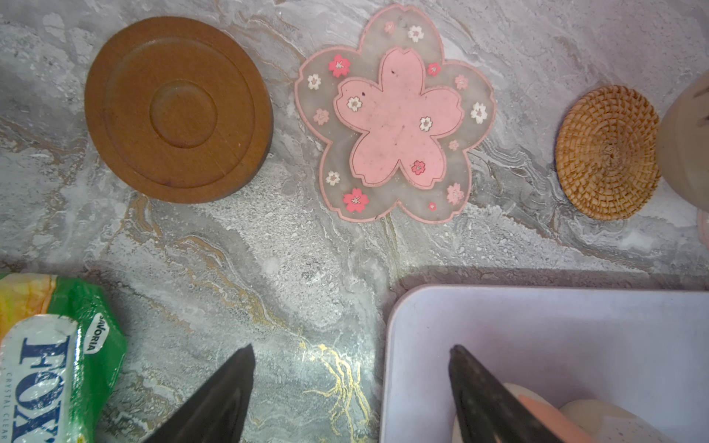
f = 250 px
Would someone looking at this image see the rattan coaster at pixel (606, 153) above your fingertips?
yes
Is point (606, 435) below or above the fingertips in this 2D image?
below
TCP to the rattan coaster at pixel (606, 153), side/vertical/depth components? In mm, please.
220 millimeters to the right, 38 millimeters up and 152 millimeters forward
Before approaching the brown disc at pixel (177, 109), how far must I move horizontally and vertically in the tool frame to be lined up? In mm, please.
113 millimeters to the left and 74 millimeters up
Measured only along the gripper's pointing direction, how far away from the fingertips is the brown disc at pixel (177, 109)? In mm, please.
111 millimeters
